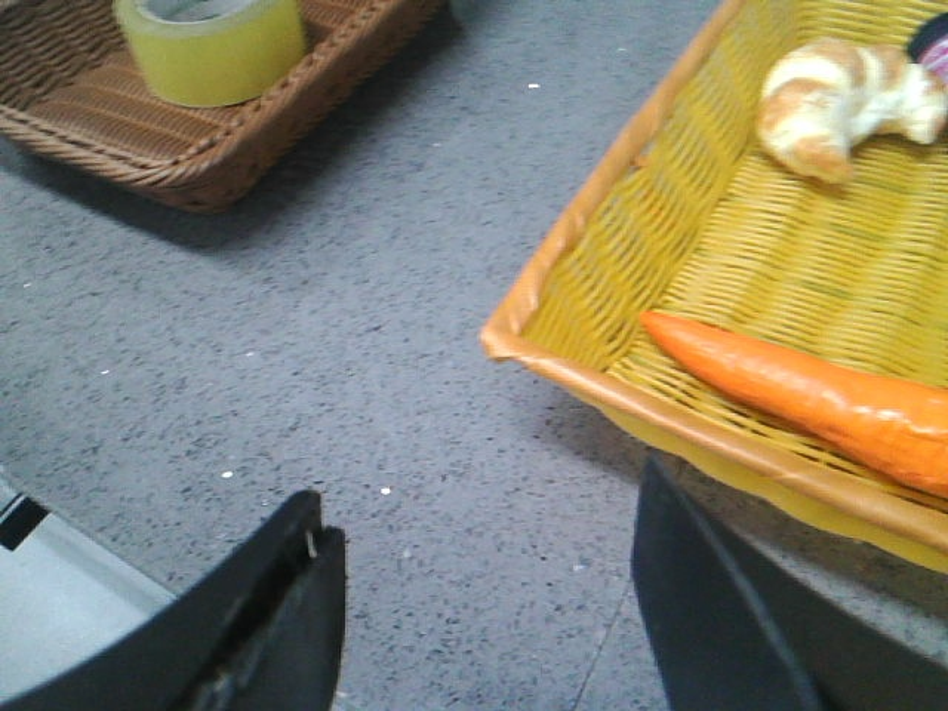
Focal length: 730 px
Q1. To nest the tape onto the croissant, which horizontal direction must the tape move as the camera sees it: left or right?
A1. right

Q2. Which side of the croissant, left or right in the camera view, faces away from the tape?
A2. right

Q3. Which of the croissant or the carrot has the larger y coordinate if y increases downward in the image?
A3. the carrot

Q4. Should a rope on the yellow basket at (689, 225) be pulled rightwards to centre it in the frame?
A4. no

